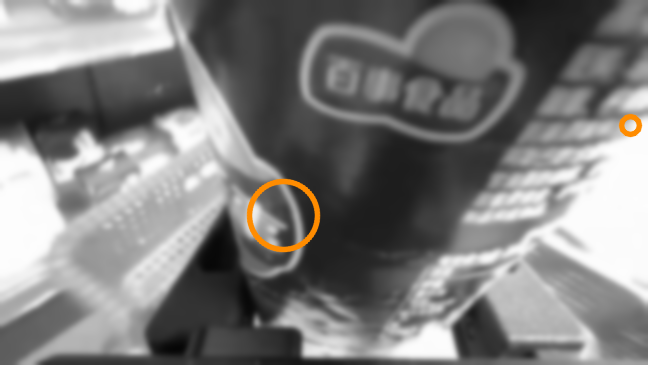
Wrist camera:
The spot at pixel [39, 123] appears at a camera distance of 602 mm.
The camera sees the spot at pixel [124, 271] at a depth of 318 mm.
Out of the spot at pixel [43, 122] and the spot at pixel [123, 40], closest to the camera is the spot at pixel [123, 40].
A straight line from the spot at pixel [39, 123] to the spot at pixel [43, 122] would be 5 mm long.
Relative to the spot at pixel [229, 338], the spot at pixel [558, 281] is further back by 357 mm.
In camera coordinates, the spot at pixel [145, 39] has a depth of 430 mm.
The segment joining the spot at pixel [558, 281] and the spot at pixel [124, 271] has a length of 507 mm.
